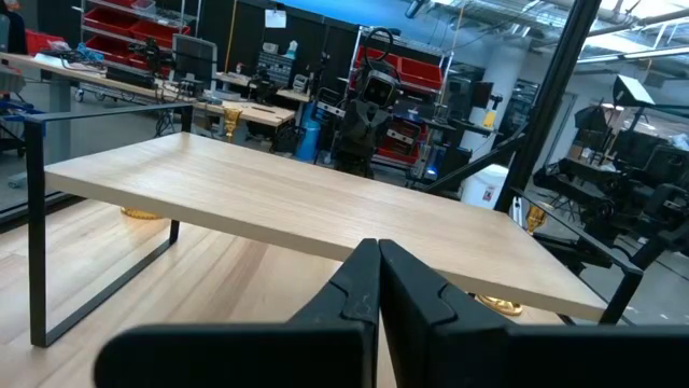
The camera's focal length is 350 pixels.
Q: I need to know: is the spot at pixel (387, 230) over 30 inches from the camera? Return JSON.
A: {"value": false}
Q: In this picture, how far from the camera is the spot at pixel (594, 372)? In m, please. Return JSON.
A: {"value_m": 0.035}
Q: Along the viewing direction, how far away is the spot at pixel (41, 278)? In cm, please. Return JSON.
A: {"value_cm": 25.3}
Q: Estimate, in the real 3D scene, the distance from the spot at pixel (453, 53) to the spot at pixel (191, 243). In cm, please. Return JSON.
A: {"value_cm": 395.0}
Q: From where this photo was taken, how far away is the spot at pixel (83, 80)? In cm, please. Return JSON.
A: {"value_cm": 192.2}
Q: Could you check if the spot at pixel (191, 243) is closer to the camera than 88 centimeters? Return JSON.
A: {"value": true}
